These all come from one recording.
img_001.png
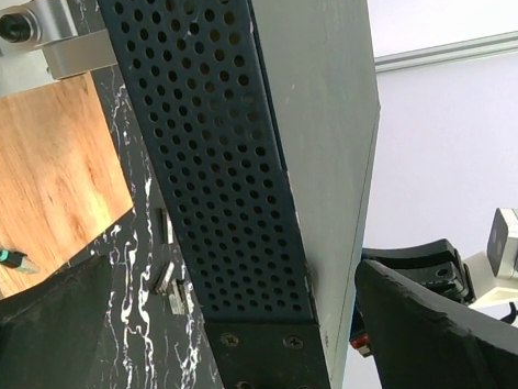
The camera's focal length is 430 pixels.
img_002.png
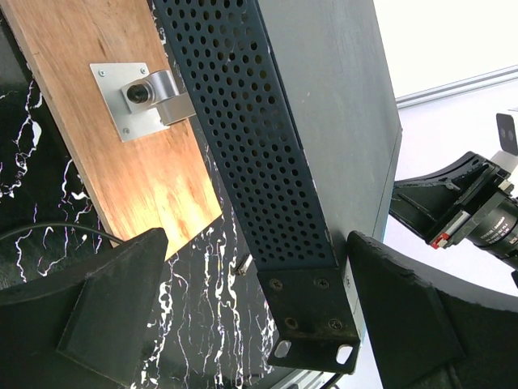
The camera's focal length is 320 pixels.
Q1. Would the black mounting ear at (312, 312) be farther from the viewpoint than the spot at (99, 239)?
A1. no

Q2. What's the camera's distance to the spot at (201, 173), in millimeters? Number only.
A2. 549

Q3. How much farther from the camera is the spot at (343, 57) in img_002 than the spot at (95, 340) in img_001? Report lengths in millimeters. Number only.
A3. 85

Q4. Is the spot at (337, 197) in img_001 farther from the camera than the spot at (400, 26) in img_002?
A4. no

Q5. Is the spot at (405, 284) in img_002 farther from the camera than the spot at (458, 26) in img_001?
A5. no

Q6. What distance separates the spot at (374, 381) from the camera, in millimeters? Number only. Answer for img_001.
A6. 899

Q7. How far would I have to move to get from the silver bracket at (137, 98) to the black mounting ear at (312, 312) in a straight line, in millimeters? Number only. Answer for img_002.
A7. 363

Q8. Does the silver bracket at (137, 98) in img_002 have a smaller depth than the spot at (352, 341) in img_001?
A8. no

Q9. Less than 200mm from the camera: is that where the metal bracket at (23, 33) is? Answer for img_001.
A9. no

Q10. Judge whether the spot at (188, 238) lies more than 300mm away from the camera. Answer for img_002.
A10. yes

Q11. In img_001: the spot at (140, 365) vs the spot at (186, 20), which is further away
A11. spot at (140, 365)

